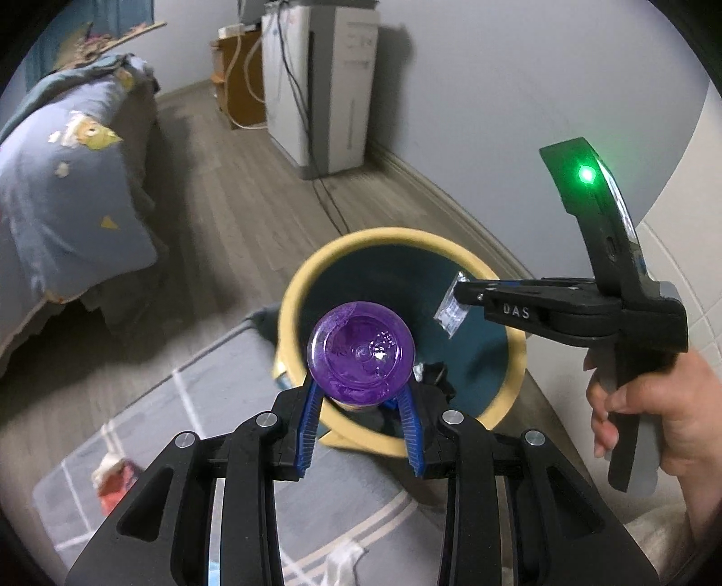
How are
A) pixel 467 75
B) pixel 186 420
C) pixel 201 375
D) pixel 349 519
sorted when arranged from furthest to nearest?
pixel 467 75
pixel 201 375
pixel 186 420
pixel 349 519

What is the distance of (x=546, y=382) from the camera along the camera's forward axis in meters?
0.475

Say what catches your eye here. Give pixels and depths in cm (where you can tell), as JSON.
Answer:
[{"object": "bed", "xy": [67, 193]}, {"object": "purple bottle", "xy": [359, 352], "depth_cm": 9.9}, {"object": "trash bin", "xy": [475, 368], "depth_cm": 34.5}]

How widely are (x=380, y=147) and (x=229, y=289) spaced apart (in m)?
0.672

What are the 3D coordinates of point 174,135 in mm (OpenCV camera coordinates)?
(-1035, -897, 1077)

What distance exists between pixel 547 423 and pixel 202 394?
24.80 inches

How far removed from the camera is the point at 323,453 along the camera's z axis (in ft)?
0.720

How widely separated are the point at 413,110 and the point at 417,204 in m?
0.293

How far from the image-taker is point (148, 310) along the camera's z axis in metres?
0.523

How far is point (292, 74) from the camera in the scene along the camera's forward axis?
546mm

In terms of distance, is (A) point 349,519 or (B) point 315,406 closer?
(B) point 315,406

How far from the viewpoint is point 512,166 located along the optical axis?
499mm

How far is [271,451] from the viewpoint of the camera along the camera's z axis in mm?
67

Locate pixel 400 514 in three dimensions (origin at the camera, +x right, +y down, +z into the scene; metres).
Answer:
(0.035, 0.195, 0.192)

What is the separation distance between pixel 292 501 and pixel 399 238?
1.021 feet

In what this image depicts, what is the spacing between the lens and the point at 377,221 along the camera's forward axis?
74.3cm

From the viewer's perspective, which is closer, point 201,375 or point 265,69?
point 201,375

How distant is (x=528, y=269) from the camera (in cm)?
58.9
